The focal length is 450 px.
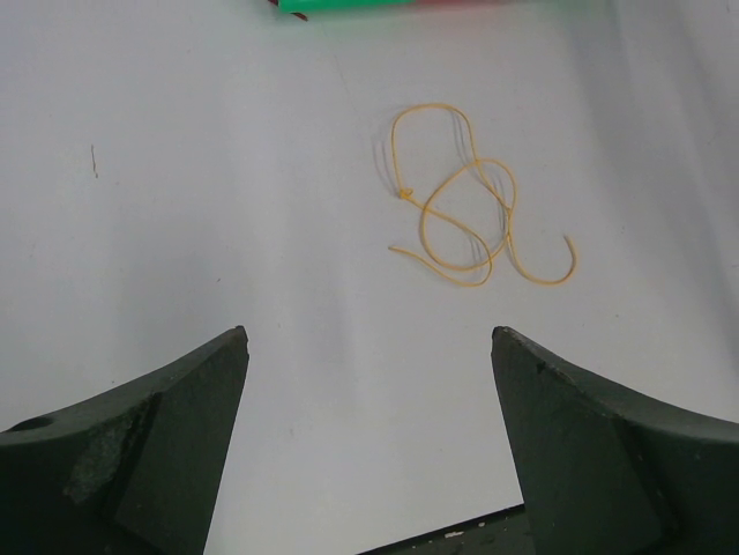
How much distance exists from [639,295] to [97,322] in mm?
463

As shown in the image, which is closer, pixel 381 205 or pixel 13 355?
pixel 13 355

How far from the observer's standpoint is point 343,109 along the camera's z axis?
1.255 feet

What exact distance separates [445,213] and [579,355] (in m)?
0.176

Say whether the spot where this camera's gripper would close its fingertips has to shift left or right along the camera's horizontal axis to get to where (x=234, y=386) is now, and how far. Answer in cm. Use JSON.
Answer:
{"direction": "left", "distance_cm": 4.0}

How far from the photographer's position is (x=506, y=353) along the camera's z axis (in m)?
0.133

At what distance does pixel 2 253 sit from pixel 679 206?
0.591m

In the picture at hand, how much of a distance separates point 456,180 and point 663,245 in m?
0.228

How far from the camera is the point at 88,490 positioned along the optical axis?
0.066m

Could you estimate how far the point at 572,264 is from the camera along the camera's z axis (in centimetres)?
41.7

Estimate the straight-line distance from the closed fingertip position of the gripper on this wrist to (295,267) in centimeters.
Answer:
21.3

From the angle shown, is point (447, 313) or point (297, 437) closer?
point (297, 437)

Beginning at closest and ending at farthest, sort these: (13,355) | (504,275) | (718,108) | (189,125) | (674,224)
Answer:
(13,355)
(189,125)
(504,275)
(674,224)
(718,108)

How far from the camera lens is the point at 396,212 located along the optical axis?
1.249 ft

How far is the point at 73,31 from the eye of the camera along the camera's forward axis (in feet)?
1.101

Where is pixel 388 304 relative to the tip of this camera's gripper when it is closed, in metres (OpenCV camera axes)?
(0.014, 0.001, 0.217)

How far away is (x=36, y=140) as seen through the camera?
318 mm

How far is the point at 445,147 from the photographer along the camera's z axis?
1.318 feet

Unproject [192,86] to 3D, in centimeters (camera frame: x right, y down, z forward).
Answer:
(-14.3, -15.3, 35.3)

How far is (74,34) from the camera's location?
336 millimetres

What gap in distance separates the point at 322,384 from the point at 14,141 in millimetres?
279

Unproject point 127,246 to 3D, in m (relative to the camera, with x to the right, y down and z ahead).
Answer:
(-0.177, -0.025, 0.323)

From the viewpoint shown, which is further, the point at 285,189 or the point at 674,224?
the point at 674,224

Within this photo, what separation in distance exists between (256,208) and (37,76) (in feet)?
0.592

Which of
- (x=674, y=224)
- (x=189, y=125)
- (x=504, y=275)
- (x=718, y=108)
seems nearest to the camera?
(x=189, y=125)

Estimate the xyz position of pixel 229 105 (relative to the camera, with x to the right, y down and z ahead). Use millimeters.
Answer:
(-115, -140, 358)

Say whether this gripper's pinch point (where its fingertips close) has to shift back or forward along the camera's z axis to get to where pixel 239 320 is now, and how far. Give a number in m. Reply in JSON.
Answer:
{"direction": "forward", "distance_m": 0.186}
